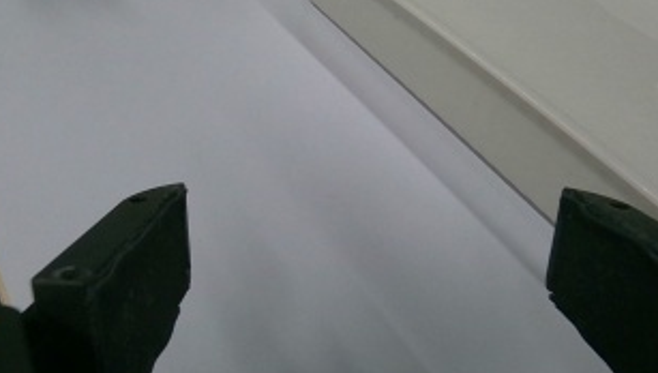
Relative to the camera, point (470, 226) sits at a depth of 6.4 inches.
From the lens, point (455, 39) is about 6.3 inches away.
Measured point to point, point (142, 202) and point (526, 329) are 4.6 inches apart.
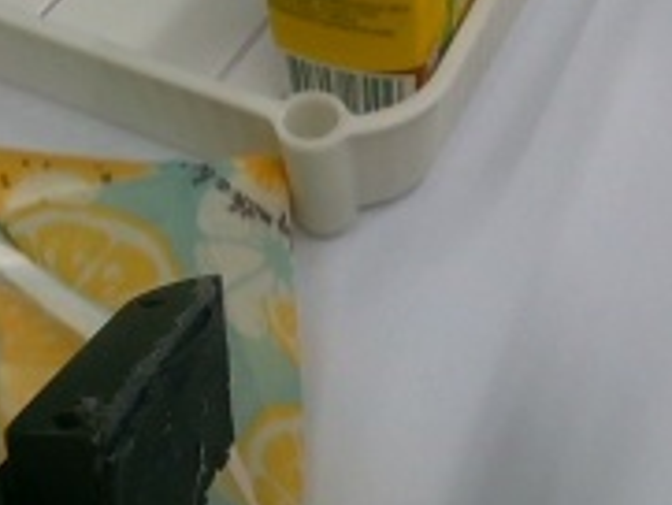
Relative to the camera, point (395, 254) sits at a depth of 7.9 inches.
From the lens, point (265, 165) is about 7.5 inches away.
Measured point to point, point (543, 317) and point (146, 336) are 4.9 inches apart.
